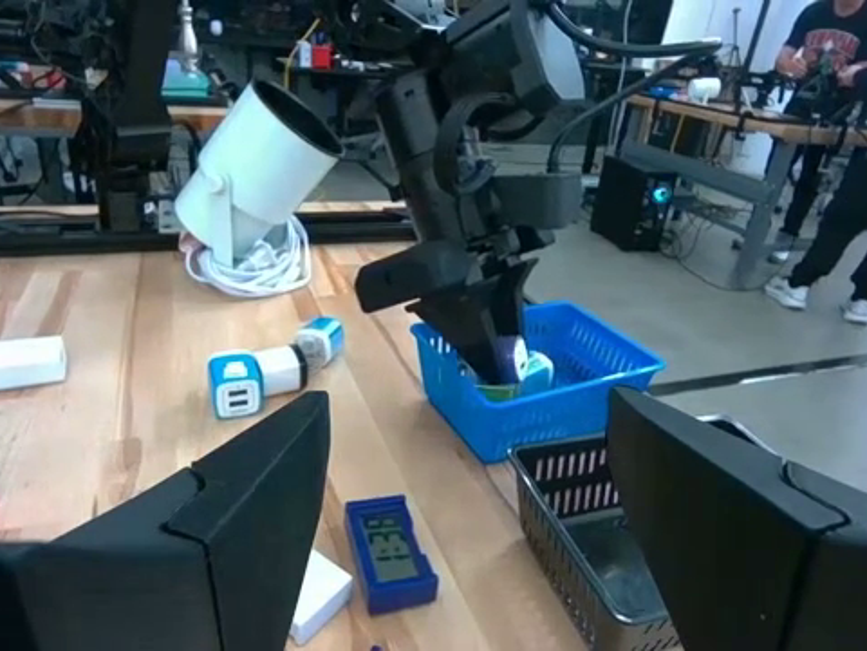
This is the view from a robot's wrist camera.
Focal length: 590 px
Prompt: Is the blue digital clock positioned to the left or right of the gripper in this frame?
Response: left

Prompt: Where does the blue bin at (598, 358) sit laterally compared with the fingertips in centimetres?
Response: 12.5 right

Prompt: What's the range from the camera to the blue digital clock in centimetres? Just the number.
Response: 28.7

